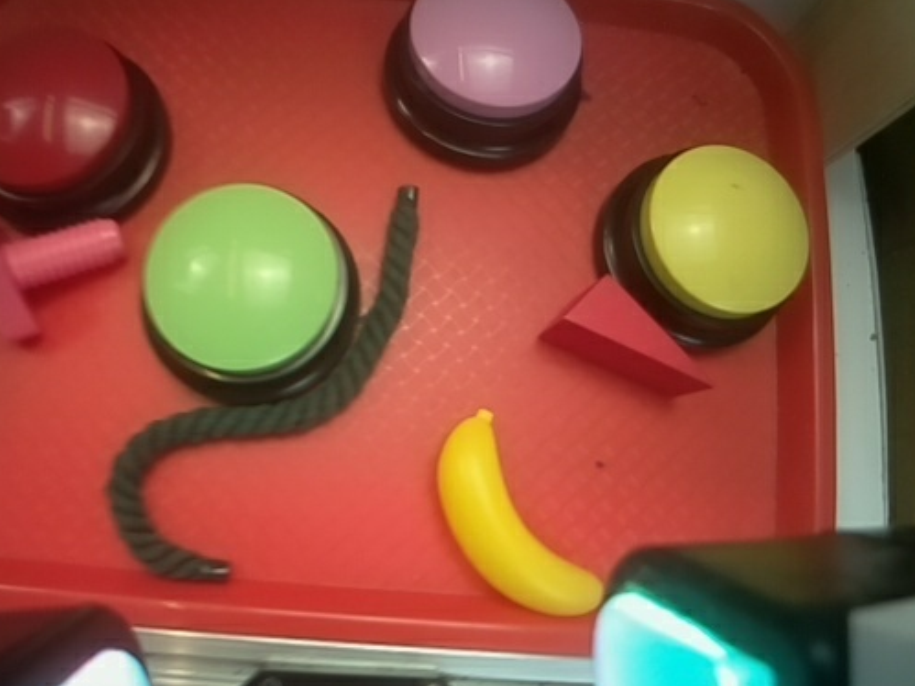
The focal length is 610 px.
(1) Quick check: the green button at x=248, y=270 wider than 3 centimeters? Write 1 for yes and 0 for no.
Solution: 1
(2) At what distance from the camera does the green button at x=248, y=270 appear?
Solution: about 8.6 inches
